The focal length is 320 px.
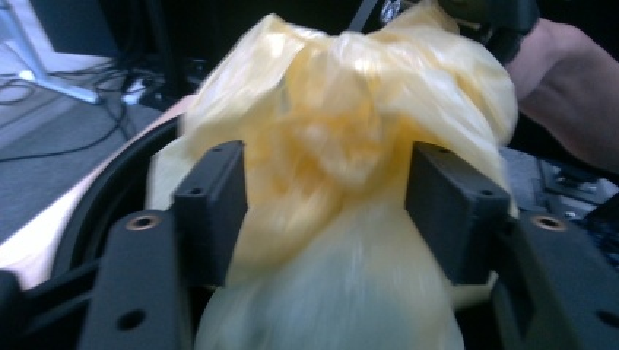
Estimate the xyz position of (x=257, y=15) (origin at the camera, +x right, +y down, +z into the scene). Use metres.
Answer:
(-0.211, -0.669, 1.320)

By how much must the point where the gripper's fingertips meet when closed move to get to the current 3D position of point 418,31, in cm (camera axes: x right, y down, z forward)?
(3.5, -6.6, 1.8)

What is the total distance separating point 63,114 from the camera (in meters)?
1.535

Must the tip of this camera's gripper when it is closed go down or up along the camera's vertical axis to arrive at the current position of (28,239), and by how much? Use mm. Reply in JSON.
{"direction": "down", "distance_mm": 83}

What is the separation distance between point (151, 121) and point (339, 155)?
167.5 cm

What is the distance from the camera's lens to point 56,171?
50.61 inches

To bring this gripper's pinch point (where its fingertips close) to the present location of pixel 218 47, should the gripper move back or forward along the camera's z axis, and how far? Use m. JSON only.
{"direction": "forward", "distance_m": 1.382}

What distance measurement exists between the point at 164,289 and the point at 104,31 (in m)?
1.886

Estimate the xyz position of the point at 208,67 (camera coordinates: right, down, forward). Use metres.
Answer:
(-0.509, -0.544, 1.606)

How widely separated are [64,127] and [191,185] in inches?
70.70

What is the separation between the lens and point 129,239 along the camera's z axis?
69 millimetres

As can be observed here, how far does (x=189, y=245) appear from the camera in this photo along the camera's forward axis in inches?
3.12

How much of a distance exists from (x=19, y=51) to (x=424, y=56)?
7.012 ft

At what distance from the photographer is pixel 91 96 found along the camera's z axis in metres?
1.614

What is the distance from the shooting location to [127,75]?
171.3 centimetres

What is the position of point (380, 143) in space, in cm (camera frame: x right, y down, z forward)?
(2.7, -1.2, 11.9)

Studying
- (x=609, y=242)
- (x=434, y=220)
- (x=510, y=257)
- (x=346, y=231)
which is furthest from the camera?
(x=609, y=242)

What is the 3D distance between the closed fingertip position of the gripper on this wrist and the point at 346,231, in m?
0.017

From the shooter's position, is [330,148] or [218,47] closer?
[330,148]

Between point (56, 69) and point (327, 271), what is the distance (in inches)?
86.44

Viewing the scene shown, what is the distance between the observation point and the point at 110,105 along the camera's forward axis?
161.4 cm

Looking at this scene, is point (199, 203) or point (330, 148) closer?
point (199, 203)

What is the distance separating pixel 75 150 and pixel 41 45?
30.25 inches

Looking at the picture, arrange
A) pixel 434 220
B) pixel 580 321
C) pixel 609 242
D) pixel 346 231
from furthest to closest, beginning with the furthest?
pixel 609 242 → pixel 346 231 → pixel 434 220 → pixel 580 321

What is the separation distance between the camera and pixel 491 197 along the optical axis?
75 millimetres

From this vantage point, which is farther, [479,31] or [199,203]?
[479,31]

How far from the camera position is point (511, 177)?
1710mm
